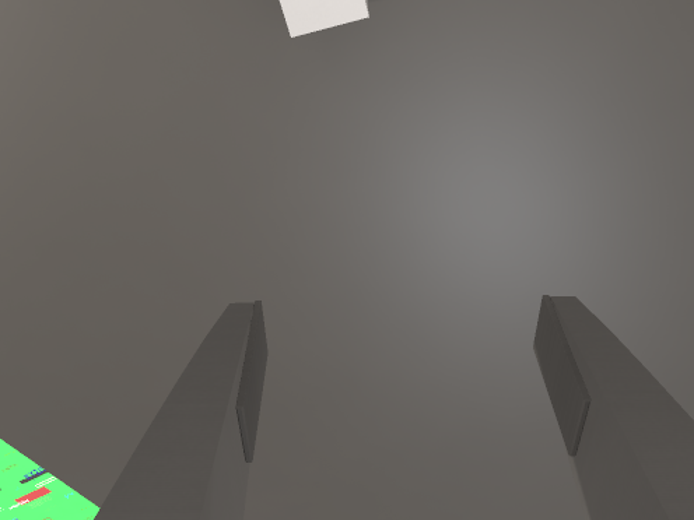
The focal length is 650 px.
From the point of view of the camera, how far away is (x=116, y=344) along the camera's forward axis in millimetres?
318

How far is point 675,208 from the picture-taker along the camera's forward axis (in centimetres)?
27.4

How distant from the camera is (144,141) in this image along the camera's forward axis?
0.836ft

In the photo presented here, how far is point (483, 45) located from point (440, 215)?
7.3 cm

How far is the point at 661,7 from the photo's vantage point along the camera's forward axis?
22.5cm

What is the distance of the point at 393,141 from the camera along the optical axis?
0.837ft

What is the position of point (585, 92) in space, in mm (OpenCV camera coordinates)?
(90, -63, 243)

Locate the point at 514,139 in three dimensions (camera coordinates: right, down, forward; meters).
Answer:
(0.066, -0.048, 0.255)

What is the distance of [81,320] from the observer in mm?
309

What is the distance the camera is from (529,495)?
15.44 inches

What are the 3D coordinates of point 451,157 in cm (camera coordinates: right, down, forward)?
(4.2, -4.1, 25.9)

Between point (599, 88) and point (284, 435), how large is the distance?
235 mm

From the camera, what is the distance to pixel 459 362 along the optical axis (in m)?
0.327

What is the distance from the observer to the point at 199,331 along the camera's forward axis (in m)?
0.313
